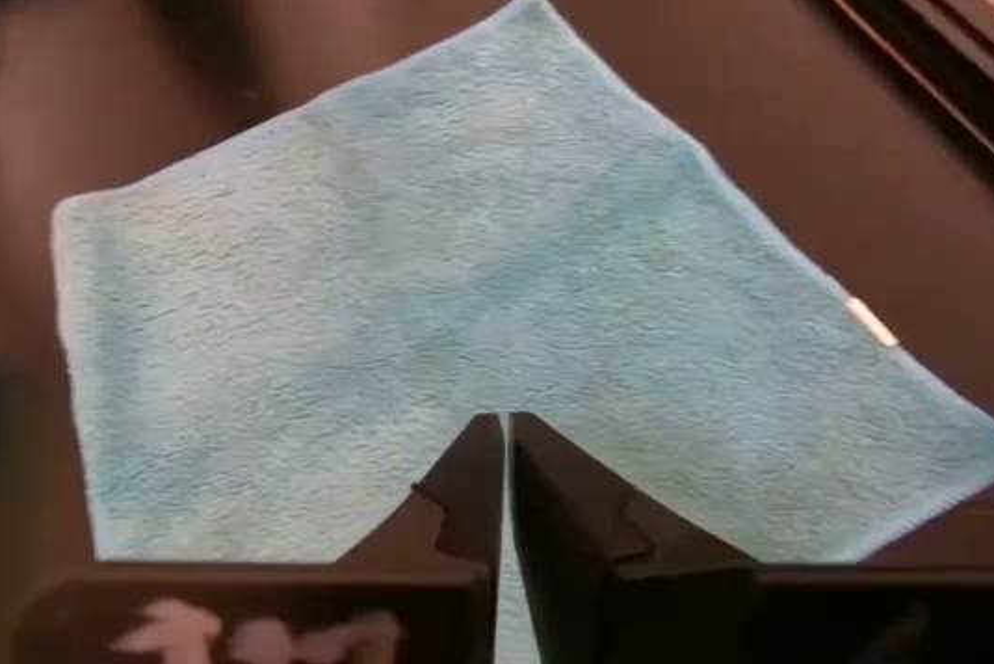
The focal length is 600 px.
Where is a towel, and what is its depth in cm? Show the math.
Pixel: (463, 246)
Opposite edges: (58, 278), (831, 278)
Size in pixels = 831 − 58 = 773 px
Physical size ≈ 34.0 cm
Depth = focal length × physical size ÷ size in pixels = 600 × 34.0 ÷ 773 = 26.4 cm
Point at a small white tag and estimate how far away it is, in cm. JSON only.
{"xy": [859, 309], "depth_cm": 22.3}
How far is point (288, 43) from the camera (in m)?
0.346
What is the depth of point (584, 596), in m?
0.064
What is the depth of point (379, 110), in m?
0.309
